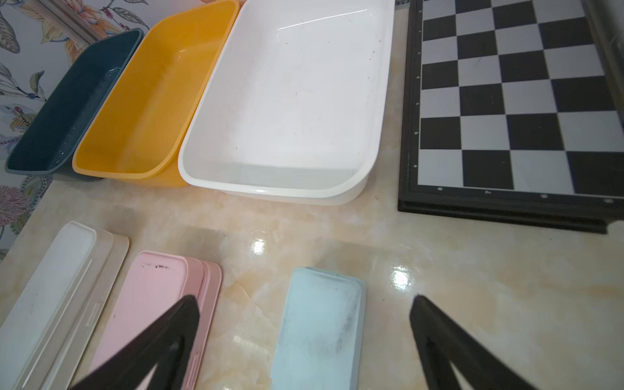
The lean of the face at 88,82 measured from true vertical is 5 deg.
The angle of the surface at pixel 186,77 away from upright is 88 deg.
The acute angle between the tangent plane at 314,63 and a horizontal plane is 1 deg.
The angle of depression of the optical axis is 62 deg.
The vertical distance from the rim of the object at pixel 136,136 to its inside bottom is 6.9 centimeters.
